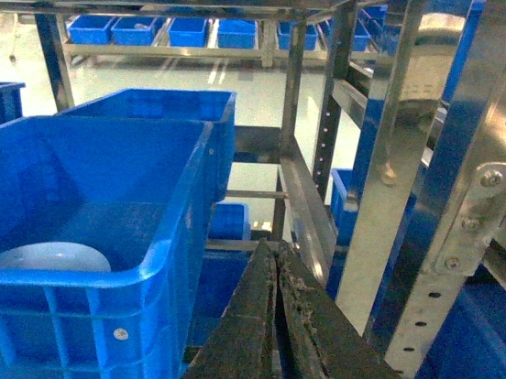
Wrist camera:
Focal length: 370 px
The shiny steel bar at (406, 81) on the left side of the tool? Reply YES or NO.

NO

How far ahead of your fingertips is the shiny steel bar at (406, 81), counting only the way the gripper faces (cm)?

16.5 cm

